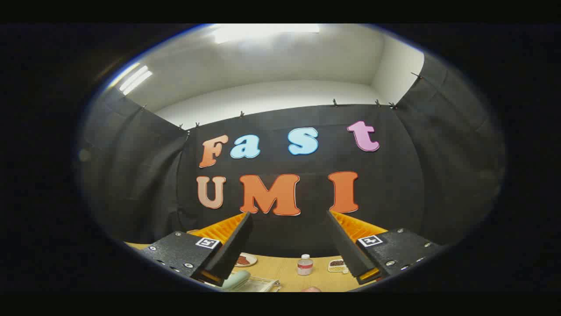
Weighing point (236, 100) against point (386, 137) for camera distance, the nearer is point (386, 137).
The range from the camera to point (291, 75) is 59.3 inches.
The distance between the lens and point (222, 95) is 61.9 inches.
